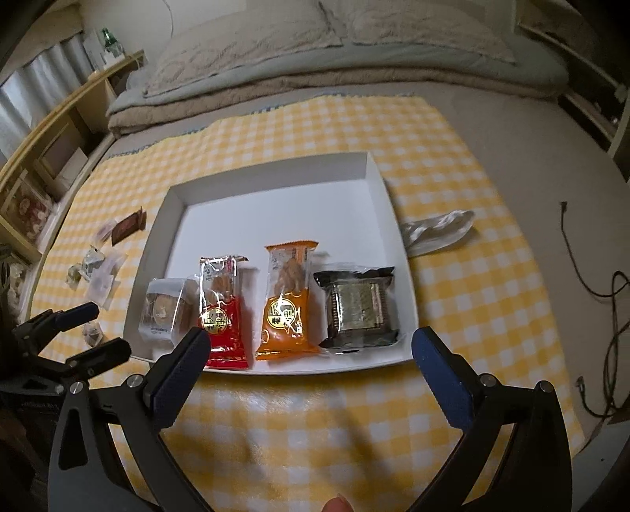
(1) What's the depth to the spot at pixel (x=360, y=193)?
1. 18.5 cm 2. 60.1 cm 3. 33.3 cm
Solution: 3
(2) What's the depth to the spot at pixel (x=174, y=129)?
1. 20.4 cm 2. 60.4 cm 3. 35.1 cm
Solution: 2
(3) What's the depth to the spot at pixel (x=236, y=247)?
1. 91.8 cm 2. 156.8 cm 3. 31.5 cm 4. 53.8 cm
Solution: 3
